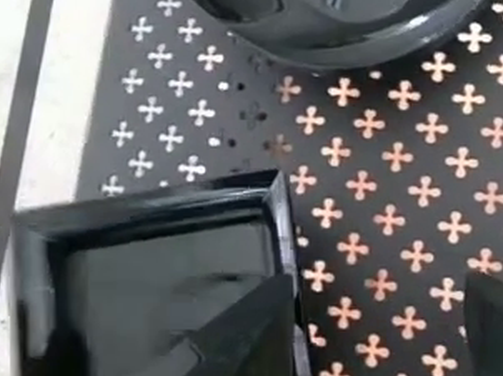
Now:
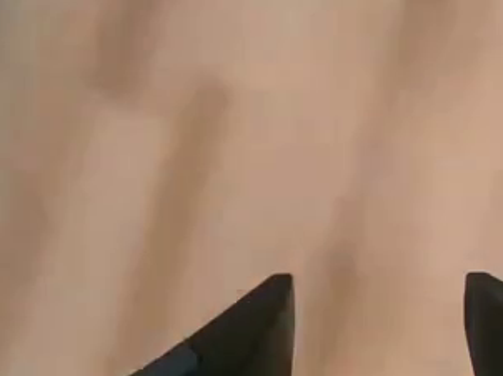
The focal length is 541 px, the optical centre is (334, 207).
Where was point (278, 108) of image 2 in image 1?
out of view
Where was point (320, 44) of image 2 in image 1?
out of view
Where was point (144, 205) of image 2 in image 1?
out of view
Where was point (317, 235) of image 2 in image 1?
out of view
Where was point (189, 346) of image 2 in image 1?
on the gripper
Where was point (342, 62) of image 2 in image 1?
out of view
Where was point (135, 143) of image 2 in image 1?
out of view
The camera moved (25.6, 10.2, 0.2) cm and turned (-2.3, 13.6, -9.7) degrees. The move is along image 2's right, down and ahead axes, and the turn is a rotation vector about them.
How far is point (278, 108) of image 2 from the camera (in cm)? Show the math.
Match in image 1: out of view, so can't triangulate
Depth ≈ 26.0 cm
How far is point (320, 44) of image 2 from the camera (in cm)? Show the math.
Match in image 1: out of view, so can't triangulate
Depth ≈ 26.3 cm
